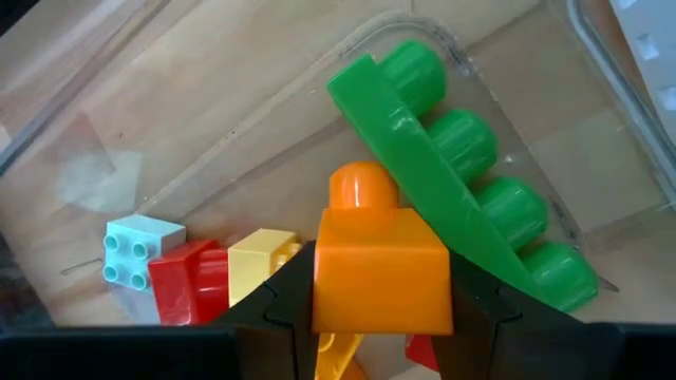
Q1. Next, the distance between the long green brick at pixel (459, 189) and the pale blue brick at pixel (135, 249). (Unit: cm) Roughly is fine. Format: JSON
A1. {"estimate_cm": 15}

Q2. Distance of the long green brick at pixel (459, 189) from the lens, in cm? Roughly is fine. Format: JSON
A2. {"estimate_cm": 12}

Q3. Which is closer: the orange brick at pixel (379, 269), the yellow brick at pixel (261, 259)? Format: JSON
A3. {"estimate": "orange brick"}

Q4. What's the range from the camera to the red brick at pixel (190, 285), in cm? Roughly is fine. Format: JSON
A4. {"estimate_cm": 15}

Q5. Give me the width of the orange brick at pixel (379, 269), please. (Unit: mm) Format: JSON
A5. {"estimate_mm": 30}

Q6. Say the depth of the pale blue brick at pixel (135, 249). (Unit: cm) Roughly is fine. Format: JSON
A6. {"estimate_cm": 17}

